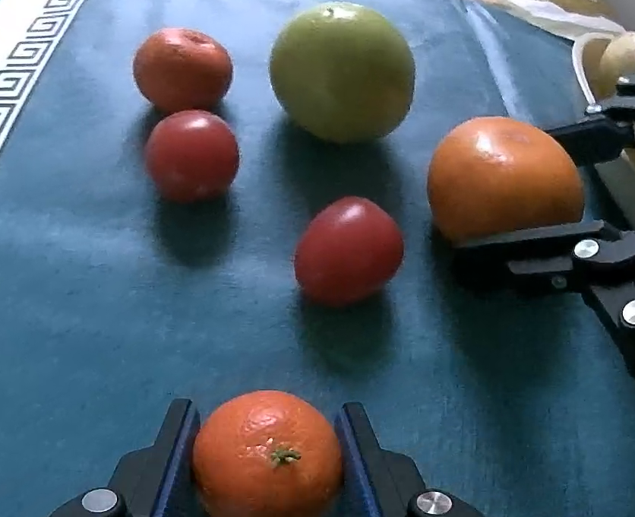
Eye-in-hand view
Looking at this photo, would you say point <593, 126> is nearer to the camera than point <110, 61>? Yes or no?
yes
Compare the depth of point <510, 11> and point <388, 0>. Which is farther?
point <510, 11>
What's the camera depth reading for point <198, 324>?
approx. 0.136m
depth of point <522, 106>
approx. 0.222m
Please compute the straight-line distance between point <510, 11> and point <388, 0>.
approx. 0.569m
How far from point <304, 386> is point <522, 106>?
approx. 0.186m
